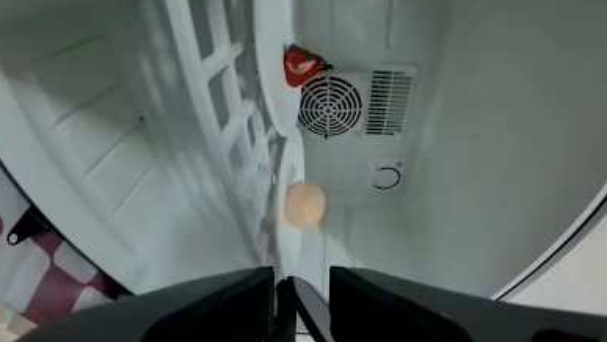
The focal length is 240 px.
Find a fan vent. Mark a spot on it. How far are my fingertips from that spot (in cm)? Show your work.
Where the fingertips would meet: at (322, 265), depth ≈ 11.0 cm
Fan vent: at (330, 105), depth ≈ 27.4 cm
Forward = object depth - fingertip depth = 27.4 - 11.0 = 16.4 cm
Right of the fingertips ≈ 2.0 cm
Down from the fingertips ≈ -11.3 cm
Distance = sqrt(forward^2 + right^2 + down^2) = sqrt(16.4^2 + 2.0^2 + (-11.3)^2) = 20.0 cm
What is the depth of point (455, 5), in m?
0.195
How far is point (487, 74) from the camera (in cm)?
16.6
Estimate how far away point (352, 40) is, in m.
0.236
